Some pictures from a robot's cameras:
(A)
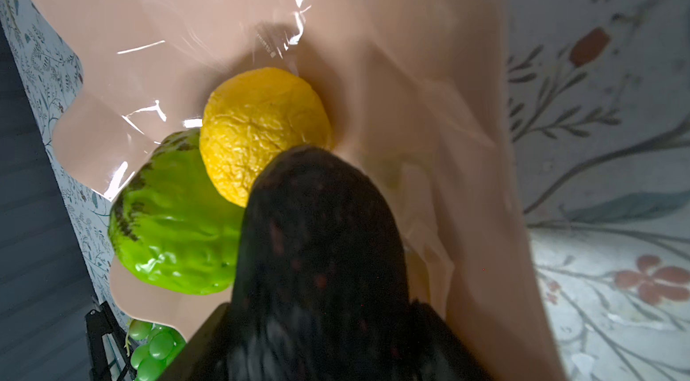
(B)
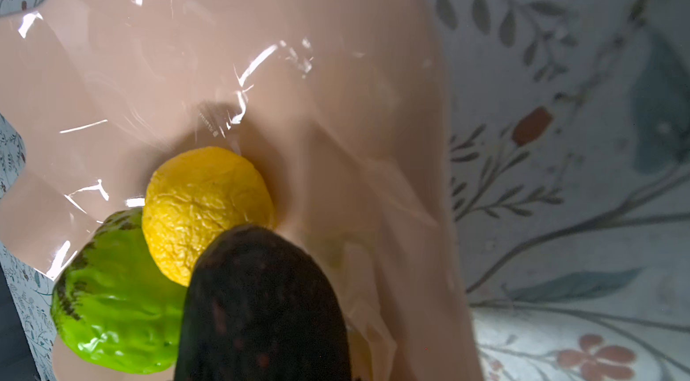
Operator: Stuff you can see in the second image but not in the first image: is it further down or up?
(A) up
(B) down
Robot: A
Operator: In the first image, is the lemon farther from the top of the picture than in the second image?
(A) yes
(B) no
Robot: B
